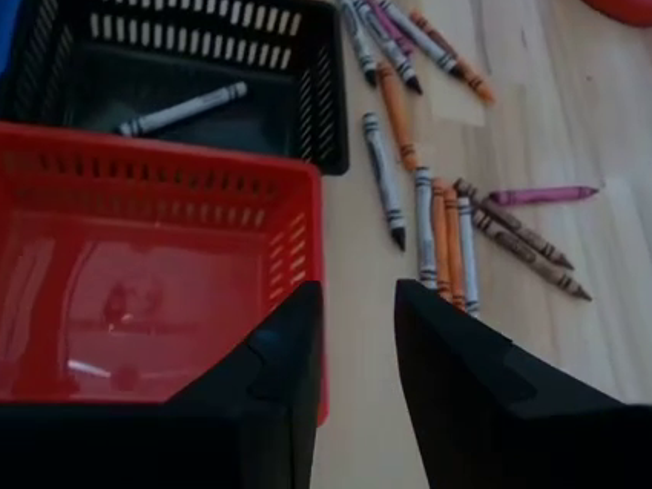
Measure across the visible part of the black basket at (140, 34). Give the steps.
Real size ≈ 15.2 cm
Edges: (17, 30), (342, 85)
Size in the image = √((342 − 17)² + (85 − 30)²) = 330 px
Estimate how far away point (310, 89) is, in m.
0.288
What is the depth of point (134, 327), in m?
0.227
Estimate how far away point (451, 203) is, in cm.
30.3
